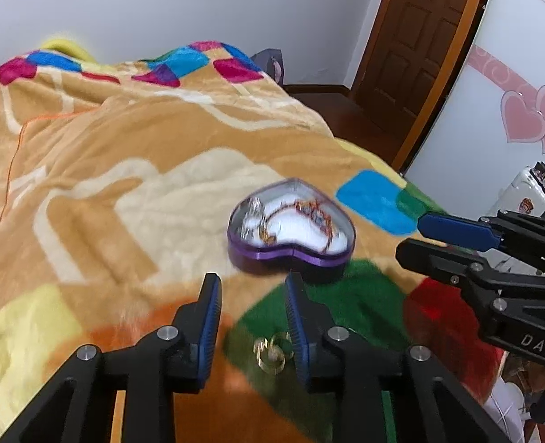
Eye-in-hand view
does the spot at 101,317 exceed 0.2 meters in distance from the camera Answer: No
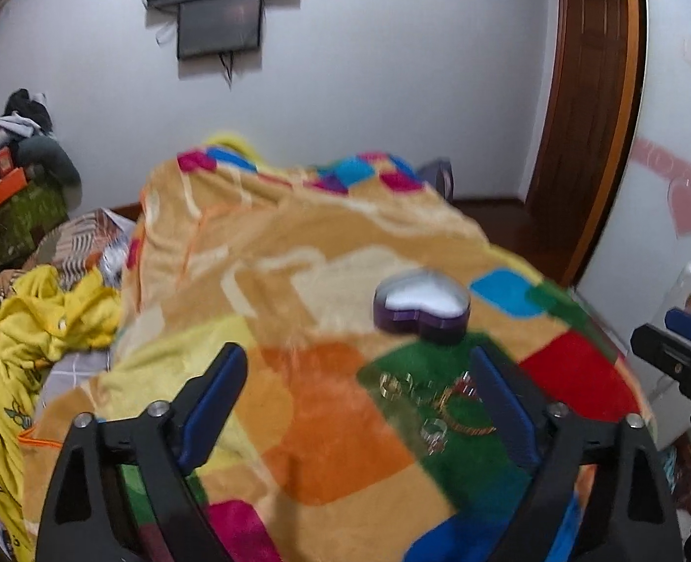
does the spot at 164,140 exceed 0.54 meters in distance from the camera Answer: Yes
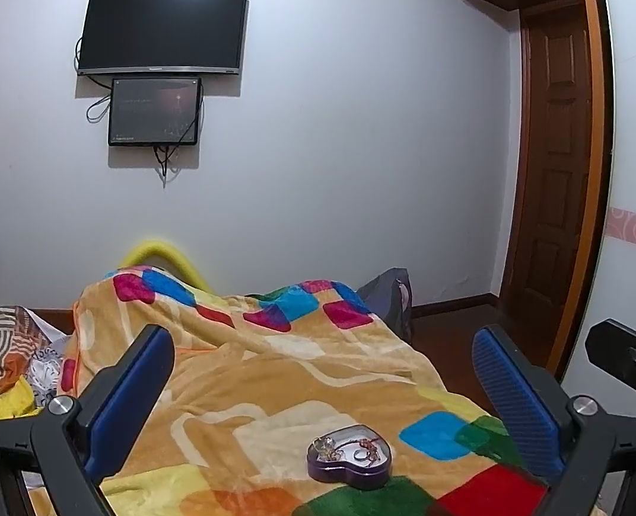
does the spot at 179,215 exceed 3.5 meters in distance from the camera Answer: No
